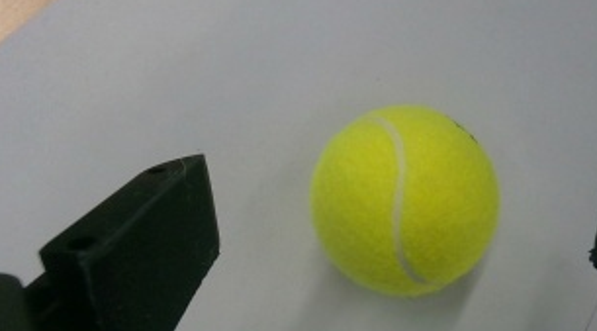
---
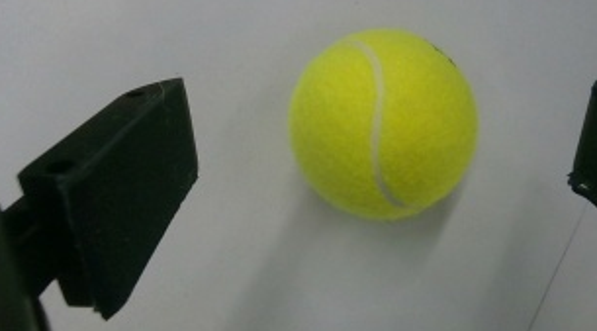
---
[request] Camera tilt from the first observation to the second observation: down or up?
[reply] down
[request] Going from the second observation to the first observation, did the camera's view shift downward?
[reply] no
